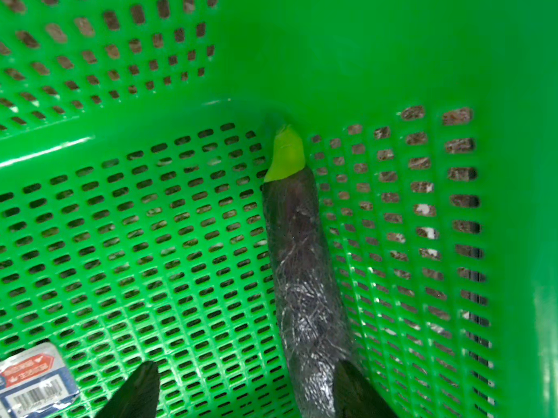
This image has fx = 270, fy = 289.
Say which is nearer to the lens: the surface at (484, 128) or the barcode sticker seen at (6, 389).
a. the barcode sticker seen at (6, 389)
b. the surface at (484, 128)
b
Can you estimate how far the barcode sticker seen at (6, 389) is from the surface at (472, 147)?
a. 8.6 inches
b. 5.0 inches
a
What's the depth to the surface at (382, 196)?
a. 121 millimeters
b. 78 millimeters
a
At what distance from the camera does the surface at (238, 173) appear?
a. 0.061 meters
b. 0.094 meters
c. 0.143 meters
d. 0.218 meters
c
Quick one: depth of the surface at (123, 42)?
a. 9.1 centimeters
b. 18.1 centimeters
a
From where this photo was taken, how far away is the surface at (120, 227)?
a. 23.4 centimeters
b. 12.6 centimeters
b
